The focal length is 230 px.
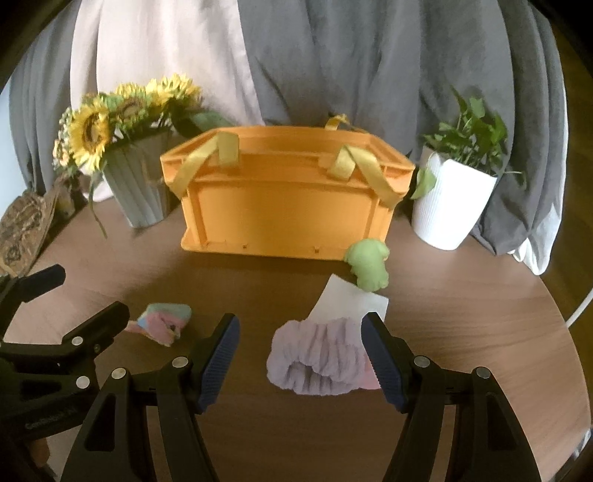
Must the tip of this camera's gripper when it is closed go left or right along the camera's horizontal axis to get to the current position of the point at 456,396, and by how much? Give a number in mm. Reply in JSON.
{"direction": "right", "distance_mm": 53}

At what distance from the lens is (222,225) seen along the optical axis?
276mm

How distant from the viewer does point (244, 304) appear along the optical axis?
0.784 ft

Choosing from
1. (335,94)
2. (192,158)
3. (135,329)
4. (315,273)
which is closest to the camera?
(135,329)

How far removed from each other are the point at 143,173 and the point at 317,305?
324mm

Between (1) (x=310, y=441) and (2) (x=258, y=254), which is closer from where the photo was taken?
(1) (x=310, y=441)

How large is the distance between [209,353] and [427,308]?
0.254 metres

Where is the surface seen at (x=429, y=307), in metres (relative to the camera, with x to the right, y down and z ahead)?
(0.159, 0.065, 0.242)

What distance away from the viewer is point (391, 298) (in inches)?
10.03

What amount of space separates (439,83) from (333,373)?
0.504m

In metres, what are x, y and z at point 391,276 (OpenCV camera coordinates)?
(0.120, 0.028, 0.283)

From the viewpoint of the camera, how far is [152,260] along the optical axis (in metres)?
0.283

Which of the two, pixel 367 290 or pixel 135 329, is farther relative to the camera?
pixel 367 290

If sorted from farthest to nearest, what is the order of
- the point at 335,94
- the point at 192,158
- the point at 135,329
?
1. the point at 335,94
2. the point at 192,158
3. the point at 135,329

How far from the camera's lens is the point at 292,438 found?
5.39 inches

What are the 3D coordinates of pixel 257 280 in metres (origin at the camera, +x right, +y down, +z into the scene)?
(-0.051, 0.030, 0.266)

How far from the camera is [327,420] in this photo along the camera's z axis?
0.150m

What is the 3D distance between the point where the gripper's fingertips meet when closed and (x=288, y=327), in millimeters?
54

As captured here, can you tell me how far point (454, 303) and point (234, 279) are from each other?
286 mm

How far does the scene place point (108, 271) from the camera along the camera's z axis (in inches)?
10.20

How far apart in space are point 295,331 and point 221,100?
16.33 inches

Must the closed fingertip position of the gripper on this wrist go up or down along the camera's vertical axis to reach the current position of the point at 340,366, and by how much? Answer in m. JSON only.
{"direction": "down", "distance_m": 0.038}

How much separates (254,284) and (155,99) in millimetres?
288

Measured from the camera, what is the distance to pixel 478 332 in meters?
0.210

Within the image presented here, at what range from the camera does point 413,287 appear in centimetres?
26.9

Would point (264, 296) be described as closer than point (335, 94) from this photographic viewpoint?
Yes

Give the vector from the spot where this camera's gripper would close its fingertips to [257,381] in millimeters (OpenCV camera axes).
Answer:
(-39, 74, 45)
